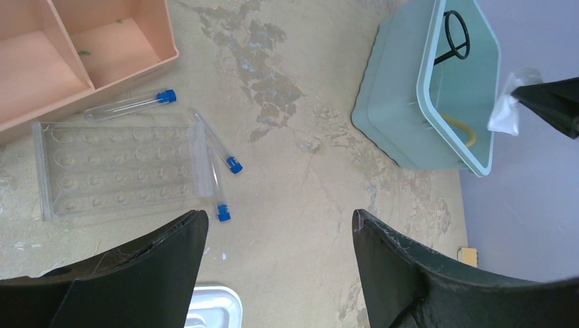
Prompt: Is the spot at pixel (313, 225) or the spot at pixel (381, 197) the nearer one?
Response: The spot at pixel (313, 225).

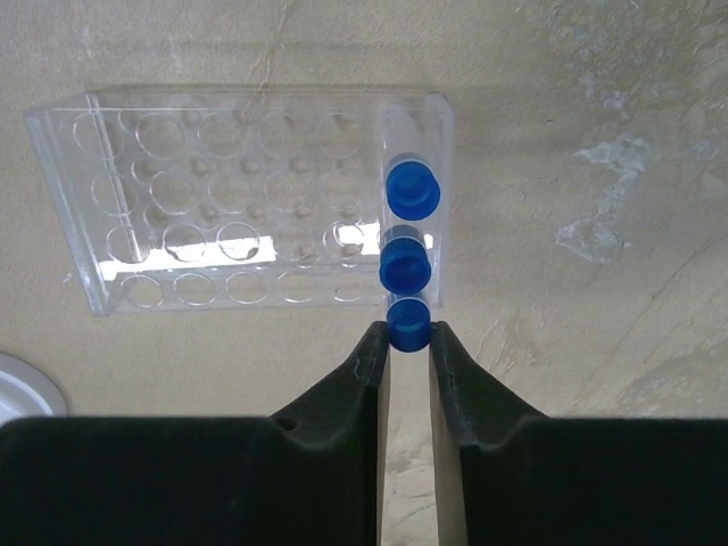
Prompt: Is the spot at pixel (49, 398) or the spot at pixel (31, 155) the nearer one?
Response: The spot at pixel (31, 155).

